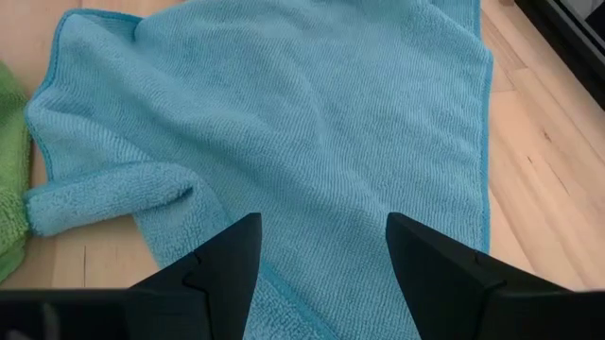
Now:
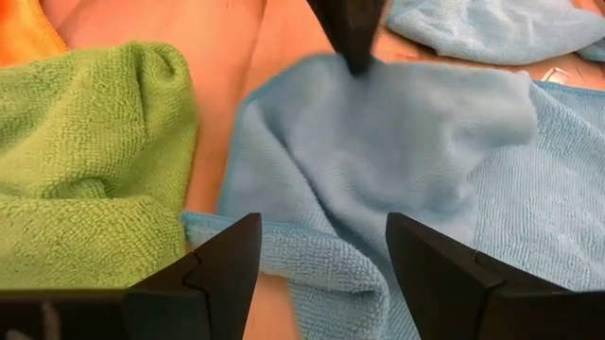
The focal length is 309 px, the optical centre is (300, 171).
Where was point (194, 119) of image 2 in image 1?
[20, 101]
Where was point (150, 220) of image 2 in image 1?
out of view
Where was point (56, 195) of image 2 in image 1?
out of view
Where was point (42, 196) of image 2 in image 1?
out of view
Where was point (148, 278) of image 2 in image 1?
on the gripper
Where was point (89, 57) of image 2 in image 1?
out of view
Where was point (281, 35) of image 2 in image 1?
out of view
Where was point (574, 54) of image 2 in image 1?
out of view
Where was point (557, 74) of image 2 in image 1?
out of view
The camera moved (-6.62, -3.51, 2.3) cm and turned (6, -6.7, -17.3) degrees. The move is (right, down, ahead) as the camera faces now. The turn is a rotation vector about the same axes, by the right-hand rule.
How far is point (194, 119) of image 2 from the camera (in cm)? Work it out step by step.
Same point in image 1: (20, 101)
Lens distortion: small
Without the rotation = (20, 101) rotated by (-6, 6.7, 17.3) degrees = (110, 73)
Shift in x = 110 - 194 = -84 px
Pixels from centre = 110 - 300 = -190 px
Depth = (focal length * move right - pixels from centre * move ahead) / shift = (309 * (-6.62) - (-190) * 2.3) / (-84) = (-2045.58 - (-437)) / (-84) = -1608.58 / (-84) = 19.1 cm
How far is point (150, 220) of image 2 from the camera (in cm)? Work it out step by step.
Same point in image 1: out of view, so can't triangulate
Depth by eye ≈ 12.8 cm
